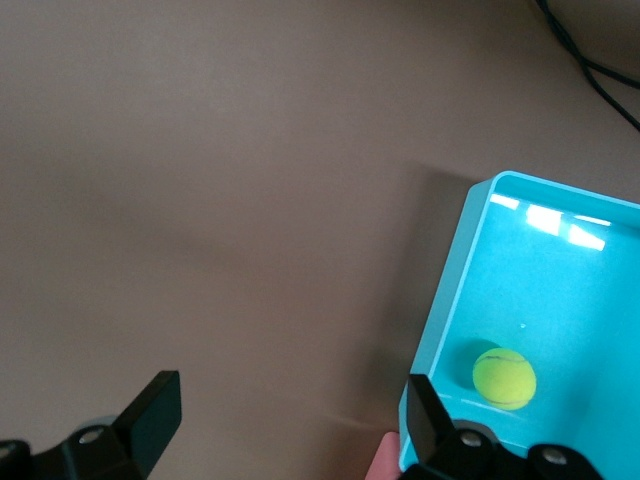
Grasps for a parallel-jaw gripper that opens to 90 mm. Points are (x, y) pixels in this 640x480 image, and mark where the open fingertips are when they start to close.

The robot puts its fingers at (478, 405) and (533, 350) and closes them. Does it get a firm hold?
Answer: Yes

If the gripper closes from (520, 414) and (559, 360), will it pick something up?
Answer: No

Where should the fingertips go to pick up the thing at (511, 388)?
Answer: [[470, 396], [532, 352]]

